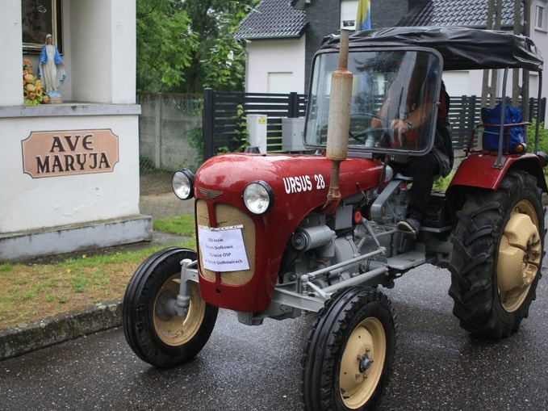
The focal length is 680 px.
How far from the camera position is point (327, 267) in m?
4.14

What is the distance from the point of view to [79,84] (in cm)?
819

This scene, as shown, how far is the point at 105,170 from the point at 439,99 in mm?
4097

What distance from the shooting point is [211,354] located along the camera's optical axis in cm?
490

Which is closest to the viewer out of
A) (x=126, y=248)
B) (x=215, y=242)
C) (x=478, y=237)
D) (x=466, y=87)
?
(x=215, y=242)

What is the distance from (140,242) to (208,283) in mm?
3903

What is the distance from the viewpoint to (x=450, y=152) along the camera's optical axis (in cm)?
547

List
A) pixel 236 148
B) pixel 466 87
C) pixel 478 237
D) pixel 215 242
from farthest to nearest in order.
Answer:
1. pixel 466 87
2. pixel 236 148
3. pixel 478 237
4. pixel 215 242

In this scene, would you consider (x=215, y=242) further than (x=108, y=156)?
No

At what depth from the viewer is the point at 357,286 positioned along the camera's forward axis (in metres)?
3.97

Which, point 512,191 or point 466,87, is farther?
point 466,87

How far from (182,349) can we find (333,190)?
159 centimetres

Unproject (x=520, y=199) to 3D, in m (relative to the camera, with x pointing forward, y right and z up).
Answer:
(5.20, 1.88, 0.05)

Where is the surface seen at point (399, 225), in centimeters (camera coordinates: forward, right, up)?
(502, 92, -15)

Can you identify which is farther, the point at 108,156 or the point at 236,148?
the point at 236,148

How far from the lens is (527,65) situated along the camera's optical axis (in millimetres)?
5167

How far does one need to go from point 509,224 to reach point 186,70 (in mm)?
14792

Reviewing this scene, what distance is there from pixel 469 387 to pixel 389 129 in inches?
70.8

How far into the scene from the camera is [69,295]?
561 cm

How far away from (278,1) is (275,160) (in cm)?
2764

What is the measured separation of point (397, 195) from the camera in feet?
17.0

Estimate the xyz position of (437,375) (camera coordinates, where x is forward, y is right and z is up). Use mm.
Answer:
(4572, 1095, -1145)

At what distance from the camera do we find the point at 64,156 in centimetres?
714
